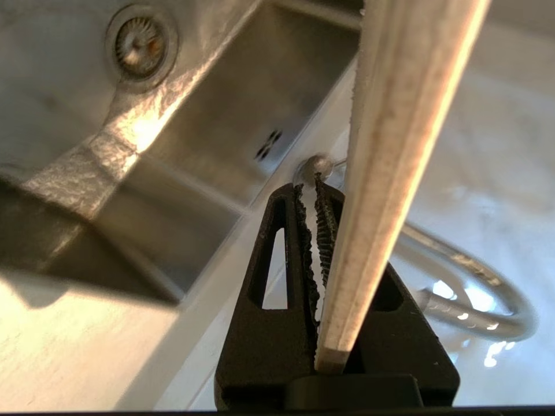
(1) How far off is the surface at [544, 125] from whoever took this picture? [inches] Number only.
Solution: 22.3
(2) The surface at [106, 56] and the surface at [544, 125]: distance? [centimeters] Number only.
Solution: 63.5
